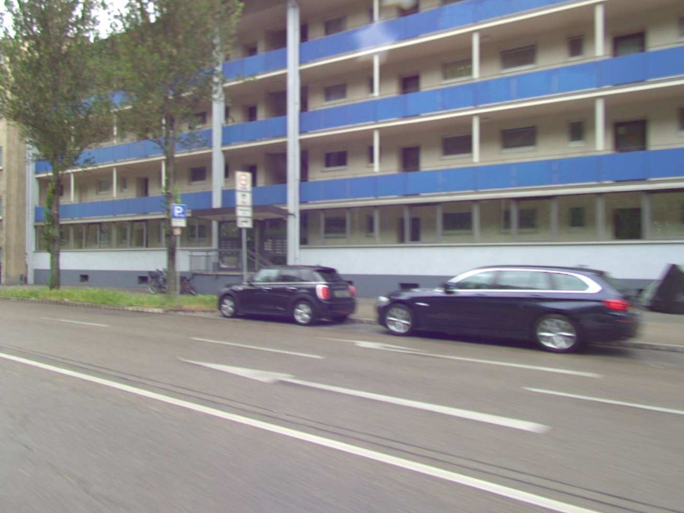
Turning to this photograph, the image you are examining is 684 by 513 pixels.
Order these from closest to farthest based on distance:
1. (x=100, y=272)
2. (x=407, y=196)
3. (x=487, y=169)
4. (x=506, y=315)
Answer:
(x=506, y=315)
(x=487, y=169)
(x=407, y=196)
(x=100, y=272)

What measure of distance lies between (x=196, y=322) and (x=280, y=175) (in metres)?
11.9

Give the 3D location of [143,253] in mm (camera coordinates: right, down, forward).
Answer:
(-9358, -115, 23823)

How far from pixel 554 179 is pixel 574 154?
1.64 meters

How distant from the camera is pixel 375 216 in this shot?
18478 mm

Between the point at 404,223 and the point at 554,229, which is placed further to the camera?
the point at 404,223

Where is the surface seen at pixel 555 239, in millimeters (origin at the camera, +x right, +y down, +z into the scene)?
(6668, -530, 17093)

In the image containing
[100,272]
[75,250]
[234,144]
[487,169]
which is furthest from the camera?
[75,250]

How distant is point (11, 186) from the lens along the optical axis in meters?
27.0

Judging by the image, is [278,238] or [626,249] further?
[278,238]

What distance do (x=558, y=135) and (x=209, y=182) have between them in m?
14.5

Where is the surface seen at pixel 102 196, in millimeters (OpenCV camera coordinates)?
(-13015, -3159, 27327)

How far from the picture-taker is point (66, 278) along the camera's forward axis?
2645cm

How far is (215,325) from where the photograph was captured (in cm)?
1247

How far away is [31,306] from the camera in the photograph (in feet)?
59.3

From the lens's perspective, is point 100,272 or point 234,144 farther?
point 100,272

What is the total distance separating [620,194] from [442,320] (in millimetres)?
9323

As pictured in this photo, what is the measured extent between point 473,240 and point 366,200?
12.8 ft

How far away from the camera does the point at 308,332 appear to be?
1124 centimetres

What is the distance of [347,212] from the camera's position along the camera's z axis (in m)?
20.4

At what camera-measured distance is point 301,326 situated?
1224 centimetres

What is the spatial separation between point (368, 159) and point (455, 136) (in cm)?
336

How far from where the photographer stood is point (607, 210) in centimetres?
1625
